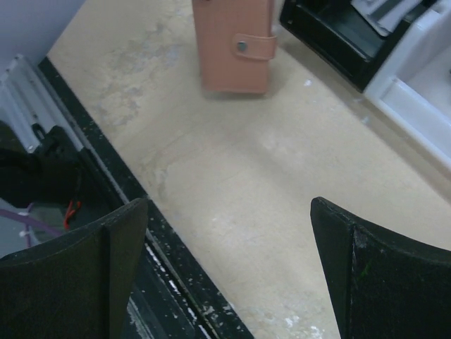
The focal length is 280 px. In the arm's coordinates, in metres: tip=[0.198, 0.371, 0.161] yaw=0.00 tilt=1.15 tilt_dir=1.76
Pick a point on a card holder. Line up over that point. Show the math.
Card holder: pixel (232, 49)
Spot straight below the gripper: (286, 217)
Error right in the image ≈ -0.032 m
Error up in the image ≈ 0.162 m
Image right, in the arm's axes = (cos(yaw), sin(yaw)) = (cos(0.00), sin(0.00)) = (1.000, 0.000)
Image up, in the arm's axes = (-sin(yaw), cos(yaw)) = (0.000, 1.000)
Move = error right × image right + error up × image up = -0.032 × (1.000, 0.000) + 0.162 × (0.000, 1.000) = (-0.032, 0.162) m
New position = tip + move = (0.198, 0.371) + (-0.032, 0.162) = (0.166, 0.533) m
Distance to move = √((-0.032)² + 0.162²) = 0.165 m
Lined up to begin with (within 0.02 m)? 0.165 ≥ 0.02, so no
